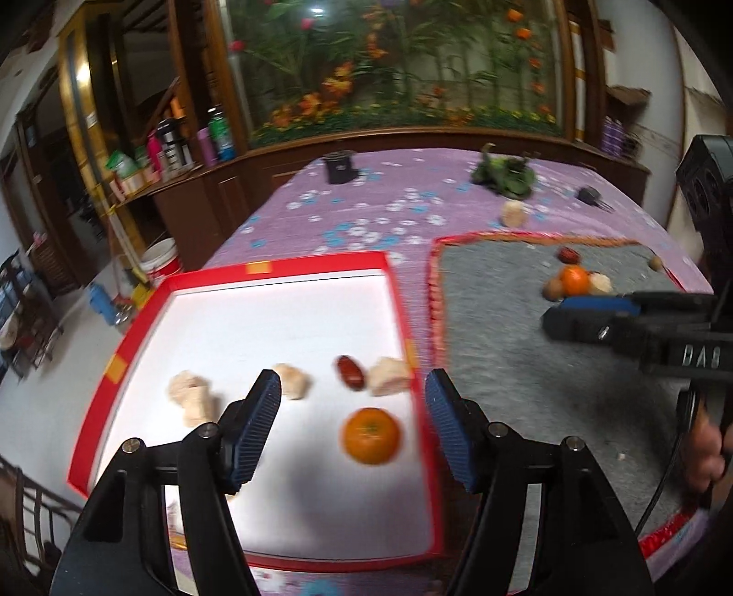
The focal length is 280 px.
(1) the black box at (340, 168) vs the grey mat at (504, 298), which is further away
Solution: black box
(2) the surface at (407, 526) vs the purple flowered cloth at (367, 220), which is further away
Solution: purple flowered cloth at (367, 220)
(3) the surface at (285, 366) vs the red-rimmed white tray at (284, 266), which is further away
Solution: red-rimmed white tray at (284, 266)
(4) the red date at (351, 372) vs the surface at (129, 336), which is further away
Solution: surface at (129, 336)
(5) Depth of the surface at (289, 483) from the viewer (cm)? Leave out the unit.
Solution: 13.7
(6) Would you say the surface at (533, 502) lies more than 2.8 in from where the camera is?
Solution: Yes.
